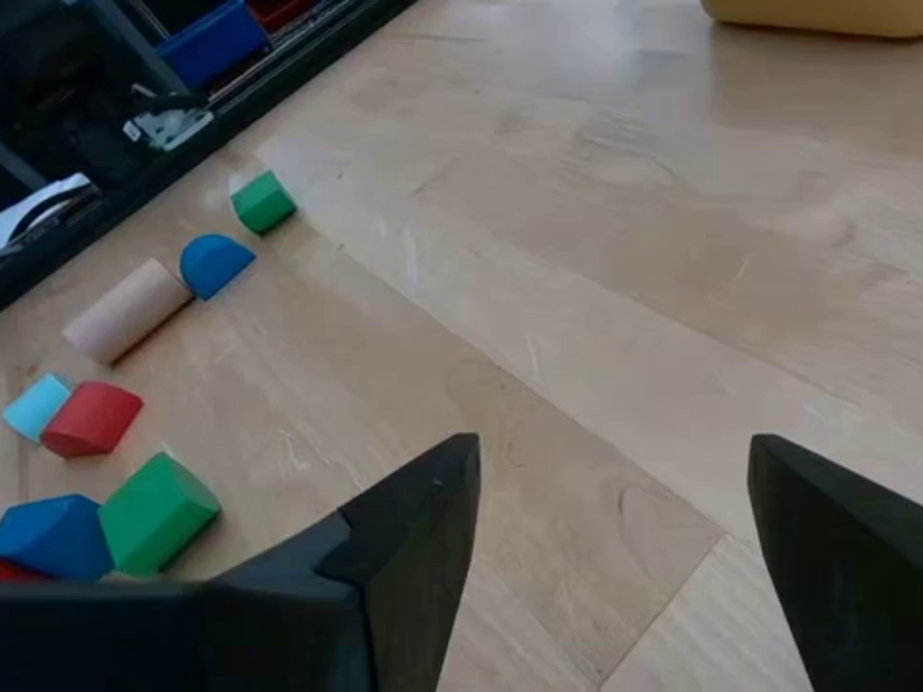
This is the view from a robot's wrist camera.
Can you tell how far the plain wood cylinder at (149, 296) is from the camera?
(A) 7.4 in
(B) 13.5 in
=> B
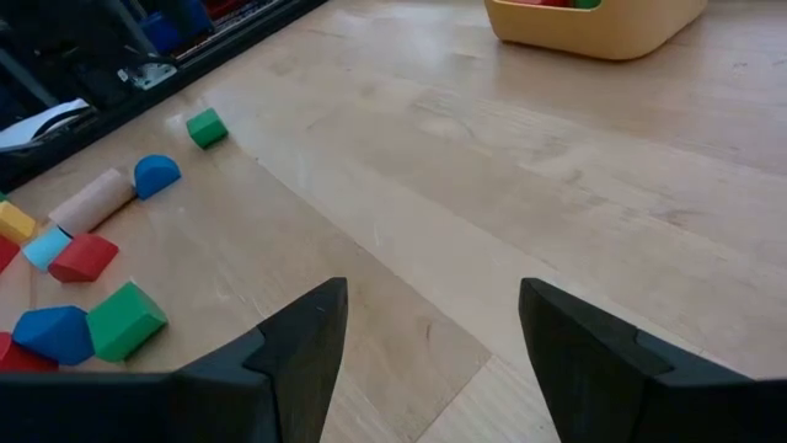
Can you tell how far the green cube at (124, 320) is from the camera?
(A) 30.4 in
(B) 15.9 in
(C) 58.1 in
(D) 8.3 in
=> D
